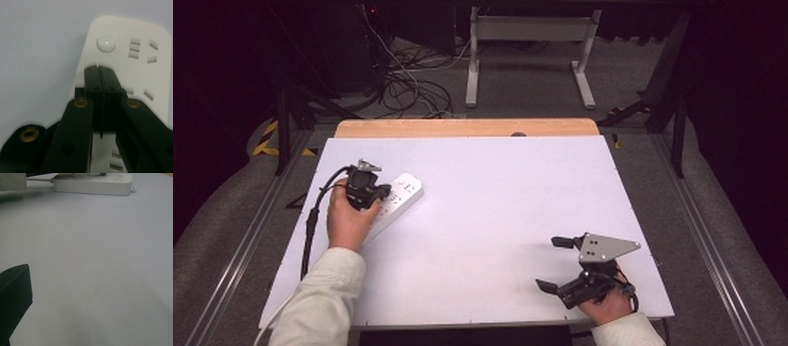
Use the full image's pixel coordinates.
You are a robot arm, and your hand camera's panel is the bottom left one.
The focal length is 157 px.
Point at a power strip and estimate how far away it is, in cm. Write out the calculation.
Location: (94, 183)
Edges: (53, 184), (131, 184)
Size in pixels = 131 - 53 = 78 px
True size ≈ 19.3 cm
Distance from the camera = focal length · true size / size in pixels = 157 · 19.3 / 78 = 38.8 cm
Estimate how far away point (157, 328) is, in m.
0.15
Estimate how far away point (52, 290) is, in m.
0.19
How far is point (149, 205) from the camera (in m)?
0.34
